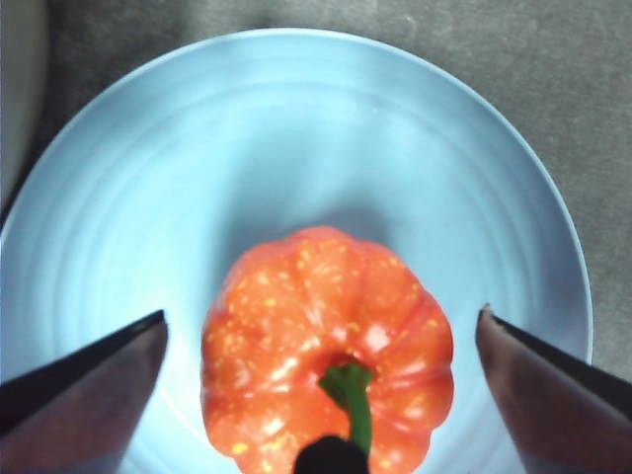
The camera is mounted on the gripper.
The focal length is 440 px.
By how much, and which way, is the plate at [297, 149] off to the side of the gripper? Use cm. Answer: Probably 1.0 centimetres left.
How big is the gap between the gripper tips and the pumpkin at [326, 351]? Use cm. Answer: 2.0 centimetres.
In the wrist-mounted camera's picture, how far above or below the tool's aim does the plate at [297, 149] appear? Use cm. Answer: Target offset 4.1 centimetres up.
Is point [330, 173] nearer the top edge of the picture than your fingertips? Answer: Yes.
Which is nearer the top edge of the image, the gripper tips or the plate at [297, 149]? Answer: The plate at [297, 149] is closer to the top edge than the gripper tips.
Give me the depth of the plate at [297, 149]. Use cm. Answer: It's about 17.5 centimetres away.
